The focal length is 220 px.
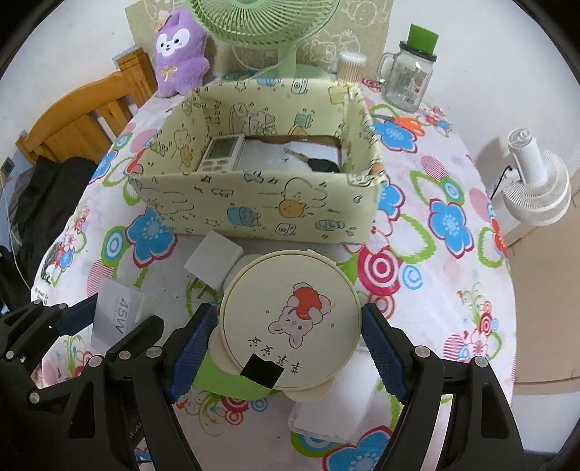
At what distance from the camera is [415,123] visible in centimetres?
32.5

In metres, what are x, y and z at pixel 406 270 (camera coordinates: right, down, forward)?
(0.126, 0.024, 0.213)

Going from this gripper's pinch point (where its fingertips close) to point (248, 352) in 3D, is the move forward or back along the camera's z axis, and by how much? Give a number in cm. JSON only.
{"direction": "back", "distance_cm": 2.8}

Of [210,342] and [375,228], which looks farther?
[375,228]

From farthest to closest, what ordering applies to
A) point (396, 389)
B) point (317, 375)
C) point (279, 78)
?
point (279, 78), point (317, 375), point (396, 389)

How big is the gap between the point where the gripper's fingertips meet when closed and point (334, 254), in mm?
107

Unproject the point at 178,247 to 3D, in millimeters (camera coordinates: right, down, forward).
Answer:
(-121, -1, 226)

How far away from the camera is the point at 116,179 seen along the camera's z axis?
0.904 ft

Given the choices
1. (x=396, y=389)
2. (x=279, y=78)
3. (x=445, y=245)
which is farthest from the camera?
(x=445, y=245)

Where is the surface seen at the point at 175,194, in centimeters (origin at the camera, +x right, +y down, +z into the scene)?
(-8.8, -4.2, 15.4)

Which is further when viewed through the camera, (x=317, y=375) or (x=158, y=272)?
(x=158, y=272)

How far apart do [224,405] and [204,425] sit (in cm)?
3.5

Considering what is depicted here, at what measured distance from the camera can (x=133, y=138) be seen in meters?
0.32

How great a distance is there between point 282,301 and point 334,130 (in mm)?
231

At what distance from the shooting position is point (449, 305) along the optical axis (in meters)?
0.20

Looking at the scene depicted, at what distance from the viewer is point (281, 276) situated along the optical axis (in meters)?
0.11

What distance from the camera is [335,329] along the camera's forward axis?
109 millimetres

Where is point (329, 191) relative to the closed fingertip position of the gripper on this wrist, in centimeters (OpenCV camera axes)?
(2.6, -7.3, 1.2)

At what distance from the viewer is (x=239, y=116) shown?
23.4 centimetres

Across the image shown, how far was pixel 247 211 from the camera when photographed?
0.566 feet

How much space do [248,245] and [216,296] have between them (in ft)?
0.20

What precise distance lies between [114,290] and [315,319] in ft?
0.43

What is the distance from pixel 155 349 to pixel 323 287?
3.40 inches

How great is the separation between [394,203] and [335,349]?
0.676 feet

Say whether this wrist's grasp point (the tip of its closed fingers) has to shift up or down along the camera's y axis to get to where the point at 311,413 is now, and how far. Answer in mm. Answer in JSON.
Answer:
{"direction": "down", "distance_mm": 91}

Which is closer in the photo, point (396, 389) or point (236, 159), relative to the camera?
point (396, 389)

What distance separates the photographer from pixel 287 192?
14.4 cm
